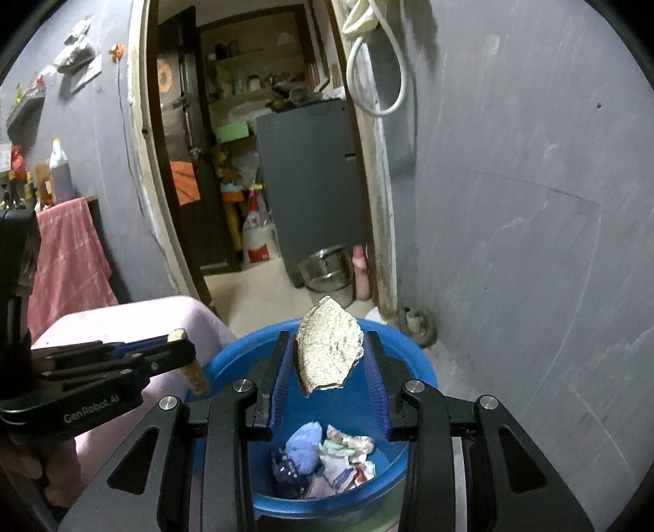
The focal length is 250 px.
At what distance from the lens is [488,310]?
1.664ft

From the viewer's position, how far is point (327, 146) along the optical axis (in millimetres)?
1020

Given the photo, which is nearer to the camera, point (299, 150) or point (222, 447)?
point (222, 447)

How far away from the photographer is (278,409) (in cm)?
7.3

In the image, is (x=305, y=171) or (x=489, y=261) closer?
(x=489, y=261)

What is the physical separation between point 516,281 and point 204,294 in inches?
39.28

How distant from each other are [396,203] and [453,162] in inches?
10.75

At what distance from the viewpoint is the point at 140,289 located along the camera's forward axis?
2.429 feet

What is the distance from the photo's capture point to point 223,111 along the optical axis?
153.9 centimetres

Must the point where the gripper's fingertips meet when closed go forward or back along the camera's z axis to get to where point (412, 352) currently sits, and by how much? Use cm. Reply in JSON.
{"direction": "forward", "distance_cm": 13.2}

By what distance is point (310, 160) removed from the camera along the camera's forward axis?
1.030 meters

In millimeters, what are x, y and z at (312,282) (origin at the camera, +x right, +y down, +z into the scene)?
(-45, 40, 1022)

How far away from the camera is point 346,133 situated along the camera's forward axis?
1.011 meters

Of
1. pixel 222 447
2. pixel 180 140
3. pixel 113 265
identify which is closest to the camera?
pixel 222 447

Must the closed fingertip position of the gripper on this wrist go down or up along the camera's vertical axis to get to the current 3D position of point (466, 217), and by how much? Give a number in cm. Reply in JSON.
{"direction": "up", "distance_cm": 16.9}

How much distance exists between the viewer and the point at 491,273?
475 millimetres

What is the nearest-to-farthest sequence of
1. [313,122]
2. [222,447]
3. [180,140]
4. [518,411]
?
[222,447], [518,411], [313,122], [180,140]

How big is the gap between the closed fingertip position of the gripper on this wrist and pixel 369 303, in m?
0.974

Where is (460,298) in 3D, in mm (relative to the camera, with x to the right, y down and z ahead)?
(381, 74, 630)

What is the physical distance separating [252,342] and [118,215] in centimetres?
72.4

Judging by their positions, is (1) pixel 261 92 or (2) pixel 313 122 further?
(1) pixel 261 92

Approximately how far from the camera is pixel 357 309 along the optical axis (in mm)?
1061

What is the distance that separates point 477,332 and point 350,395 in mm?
408

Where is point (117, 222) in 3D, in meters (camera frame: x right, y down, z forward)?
(-0.703, -0.172, 0.628)

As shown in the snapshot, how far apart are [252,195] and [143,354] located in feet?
5.370

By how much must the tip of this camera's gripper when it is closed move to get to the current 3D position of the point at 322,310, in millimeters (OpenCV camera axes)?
(-2, -16, 8)

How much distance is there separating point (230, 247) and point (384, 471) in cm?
162.4
